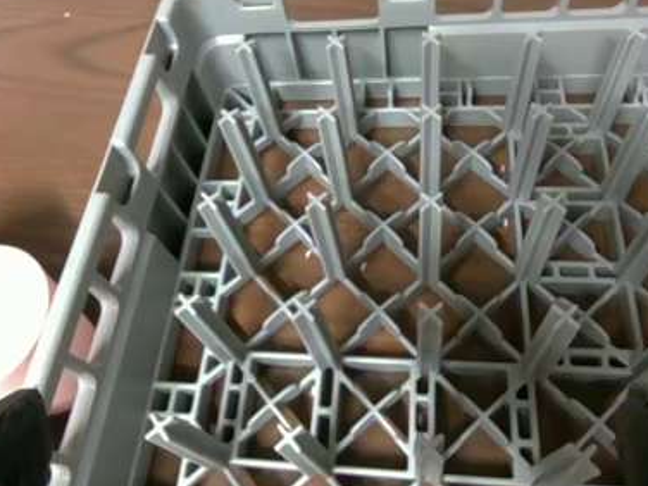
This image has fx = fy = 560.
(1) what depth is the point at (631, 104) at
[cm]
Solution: about 35.1 centimetres
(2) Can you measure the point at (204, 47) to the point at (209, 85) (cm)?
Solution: about 2.5 centimetres
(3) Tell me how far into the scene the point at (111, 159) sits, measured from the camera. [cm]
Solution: about 28.4 centimetres
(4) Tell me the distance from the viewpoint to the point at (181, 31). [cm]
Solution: about 34.8 centimetres
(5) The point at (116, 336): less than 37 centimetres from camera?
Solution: yes
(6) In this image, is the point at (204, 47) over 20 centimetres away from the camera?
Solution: yes
